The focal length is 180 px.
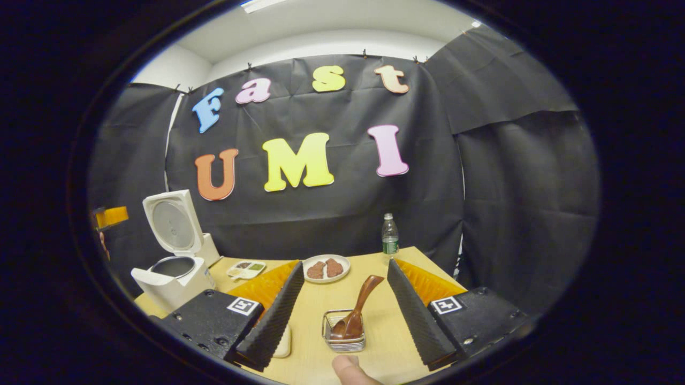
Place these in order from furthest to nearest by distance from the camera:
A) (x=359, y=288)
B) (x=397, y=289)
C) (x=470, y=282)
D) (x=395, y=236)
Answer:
(x=470, y=282), (x=395, y=236), (x=359, y=288), (x=397, y=289)

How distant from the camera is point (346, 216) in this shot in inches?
32.28

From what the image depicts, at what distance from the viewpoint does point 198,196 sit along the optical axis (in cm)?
71.8

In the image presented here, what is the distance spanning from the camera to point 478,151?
2.100 feet

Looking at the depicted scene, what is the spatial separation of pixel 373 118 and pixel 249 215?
853 millimetres

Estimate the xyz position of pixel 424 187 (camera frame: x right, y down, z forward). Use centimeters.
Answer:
(42.9, -5.1, 83.4)

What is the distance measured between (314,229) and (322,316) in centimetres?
51.3

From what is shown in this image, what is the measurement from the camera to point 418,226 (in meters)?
0.84

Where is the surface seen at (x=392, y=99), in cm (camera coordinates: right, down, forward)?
(28.1, -62.5, 79.5)

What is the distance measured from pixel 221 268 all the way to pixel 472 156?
4.560ft

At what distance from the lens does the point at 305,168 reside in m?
0.81

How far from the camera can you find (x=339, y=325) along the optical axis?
0.24 meters

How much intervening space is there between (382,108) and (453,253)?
3.448 ft

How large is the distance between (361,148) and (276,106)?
541 millimetres

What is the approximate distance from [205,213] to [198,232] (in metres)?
0.48

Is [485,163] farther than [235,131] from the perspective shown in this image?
No

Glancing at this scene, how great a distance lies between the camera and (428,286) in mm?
88

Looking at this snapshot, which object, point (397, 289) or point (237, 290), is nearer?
point (237, 290)

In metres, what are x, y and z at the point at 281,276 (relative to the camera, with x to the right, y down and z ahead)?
(-0.047, 0.069, 0.111)

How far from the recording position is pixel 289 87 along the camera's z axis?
2.485ft

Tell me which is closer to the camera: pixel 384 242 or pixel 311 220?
pixel 384 242

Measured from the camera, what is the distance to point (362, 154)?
2.658 ft

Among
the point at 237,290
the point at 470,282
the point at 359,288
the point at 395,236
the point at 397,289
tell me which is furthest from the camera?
the point at 470,282
